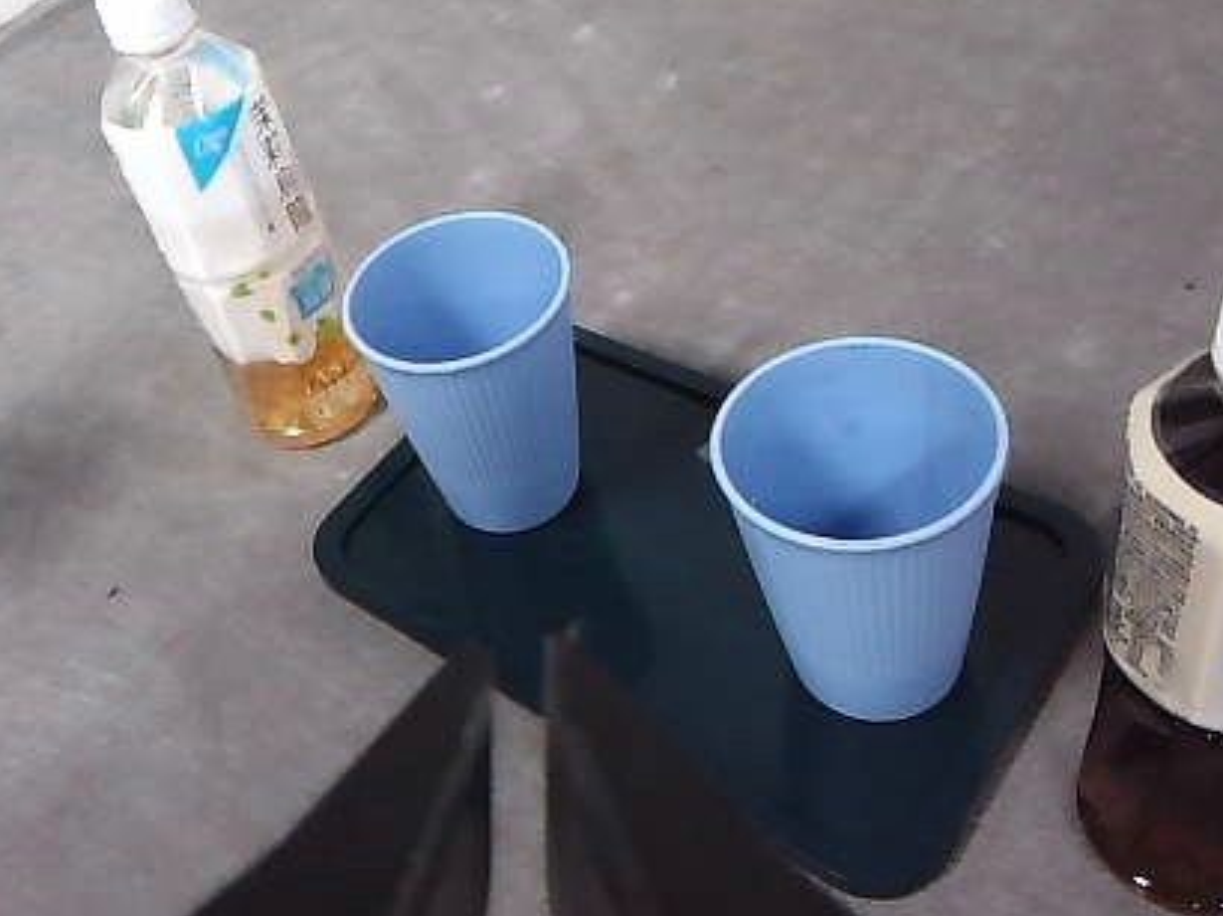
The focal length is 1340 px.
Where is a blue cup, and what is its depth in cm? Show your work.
Pixel: (857, 449)
Opposite edges: (808, 689), (881, 339)
Size in pixels = sqrt((881 - 808)^2 + (689 - 339)^2) = 358 px
Actual size ≈ 11.7 cm
Distance from the camera = focal length * actual size / size in pixels = 1340 * 11.7 / 358 = 43.8 cm
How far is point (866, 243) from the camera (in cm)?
61.0
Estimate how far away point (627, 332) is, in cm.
60.2
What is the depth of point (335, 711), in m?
0.49
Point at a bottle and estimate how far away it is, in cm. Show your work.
Pixel: (195, 126)
Opposite edges: (154, 237), (302, 173)
Size in pixels = sqrt((302 - 154)^2 + (237 - 173)^2) = 161 px
Actual size ≈ 6.2 cm
Distance from the camera = focal length * actual size / size in pixels = 1340 * 6.2 / 161 = 51.6 cm
